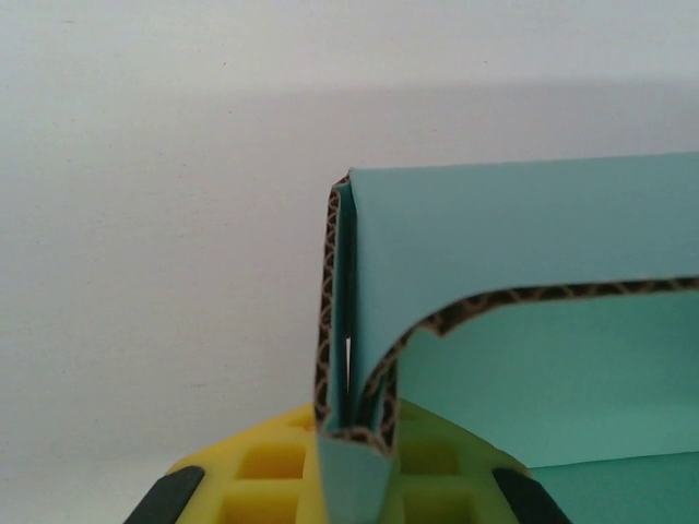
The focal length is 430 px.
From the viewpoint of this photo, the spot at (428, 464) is 2.8 inches away.
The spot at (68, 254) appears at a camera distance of 5.6 inches.
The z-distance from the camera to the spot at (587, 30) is 7.2 inches.
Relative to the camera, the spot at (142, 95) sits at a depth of 6.1 inches.
